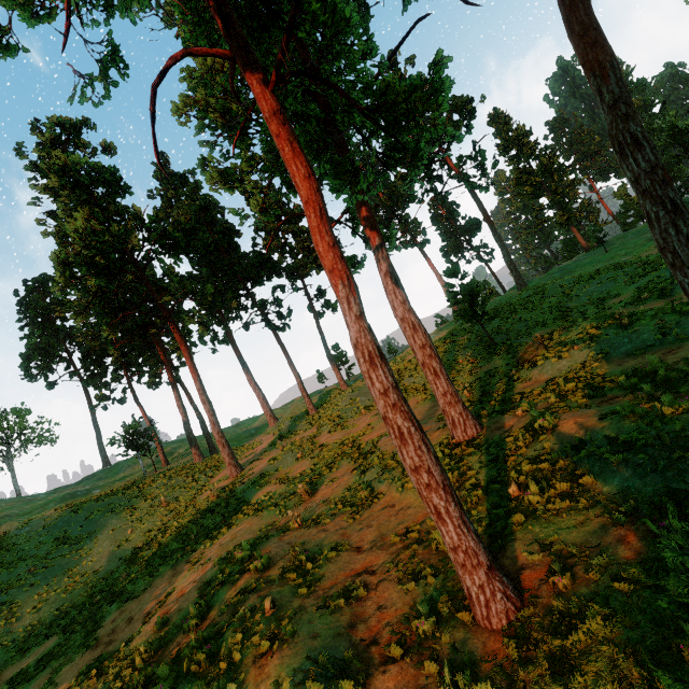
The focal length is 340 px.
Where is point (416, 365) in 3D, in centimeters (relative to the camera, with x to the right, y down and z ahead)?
(611, 179, 2939)

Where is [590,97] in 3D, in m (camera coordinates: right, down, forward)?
(52.80, -53.03, 73.94)

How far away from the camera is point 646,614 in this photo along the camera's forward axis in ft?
14.5

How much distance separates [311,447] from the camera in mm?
22297

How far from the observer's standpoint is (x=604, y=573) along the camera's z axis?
5320 mm

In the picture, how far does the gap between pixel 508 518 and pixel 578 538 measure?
1626 millimetres

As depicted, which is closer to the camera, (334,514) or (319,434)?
(334,514)

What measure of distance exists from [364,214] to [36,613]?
2616 cm

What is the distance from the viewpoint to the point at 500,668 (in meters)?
4.88

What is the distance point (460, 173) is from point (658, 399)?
35.0 metres

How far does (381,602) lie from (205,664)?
392 centimetres

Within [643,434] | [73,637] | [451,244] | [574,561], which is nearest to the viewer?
[574,561]

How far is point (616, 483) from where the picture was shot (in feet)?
21.9

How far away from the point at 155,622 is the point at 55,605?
45.6 feet

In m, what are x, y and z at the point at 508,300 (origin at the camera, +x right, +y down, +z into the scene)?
(16.83, -4.47, 35.31)

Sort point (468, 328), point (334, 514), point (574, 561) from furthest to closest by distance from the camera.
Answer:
point (468, 328), point (334, 514), point (574, 561)

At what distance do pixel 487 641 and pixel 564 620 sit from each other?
1299mm

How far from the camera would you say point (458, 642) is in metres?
5.63

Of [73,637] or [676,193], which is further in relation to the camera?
[73,637]

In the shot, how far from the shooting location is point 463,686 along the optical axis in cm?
476

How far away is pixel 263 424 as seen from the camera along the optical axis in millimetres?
45344

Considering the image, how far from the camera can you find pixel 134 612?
13359 mm
